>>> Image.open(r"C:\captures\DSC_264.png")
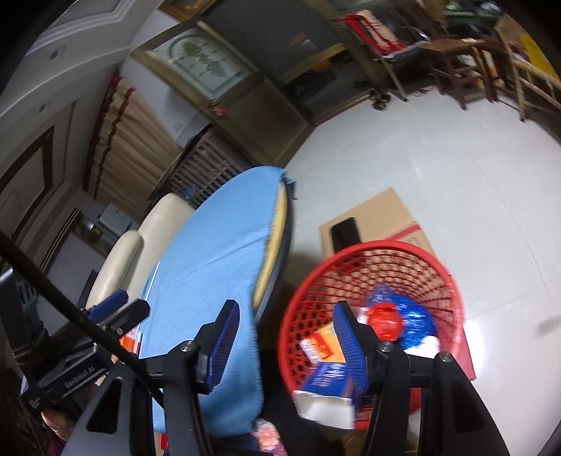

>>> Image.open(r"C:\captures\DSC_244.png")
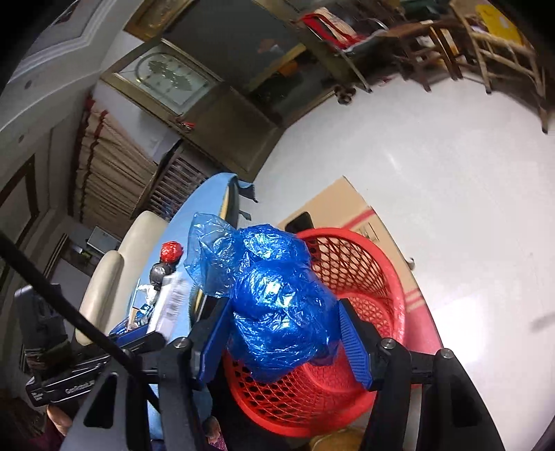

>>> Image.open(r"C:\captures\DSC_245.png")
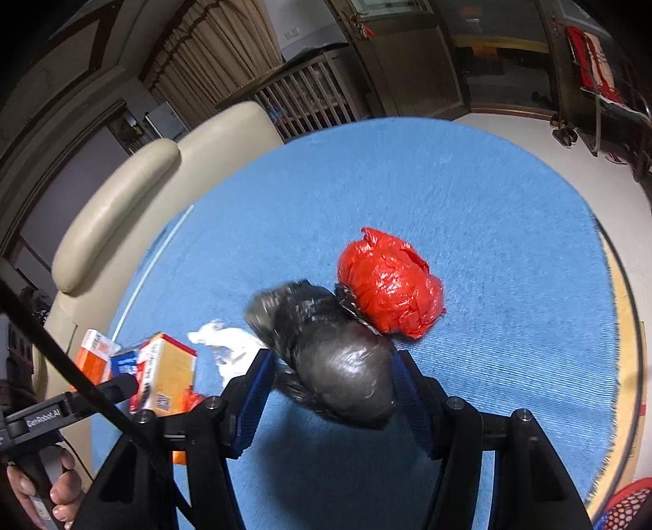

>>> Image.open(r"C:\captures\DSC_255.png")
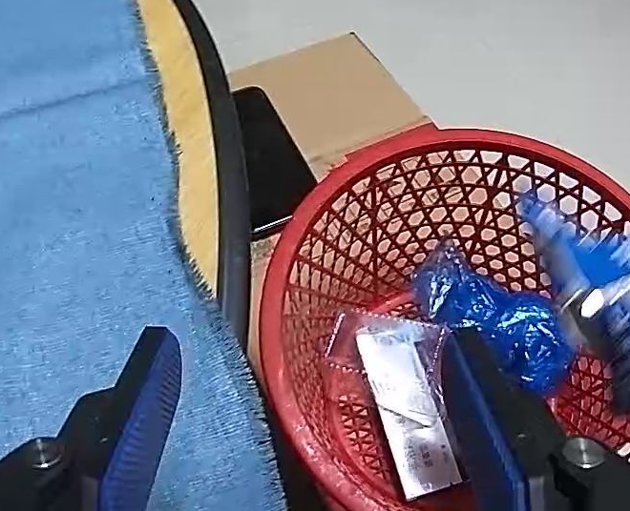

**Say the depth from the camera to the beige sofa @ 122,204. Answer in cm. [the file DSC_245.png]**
It's 45.0 cm away.

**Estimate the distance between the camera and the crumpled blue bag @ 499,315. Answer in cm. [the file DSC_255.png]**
I'd say 36.5 cm.

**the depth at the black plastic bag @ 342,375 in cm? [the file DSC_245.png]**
11.2 cm, roughly.

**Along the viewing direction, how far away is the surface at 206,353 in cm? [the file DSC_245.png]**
Close to 23.1 cm.

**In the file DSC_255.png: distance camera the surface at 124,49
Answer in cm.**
The camera is 29.6 cm from the surface at 124,49.

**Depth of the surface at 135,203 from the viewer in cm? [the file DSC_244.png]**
That's 306.7 cm.

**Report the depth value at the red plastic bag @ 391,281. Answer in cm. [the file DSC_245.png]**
Somewhere near 13.9 cm.

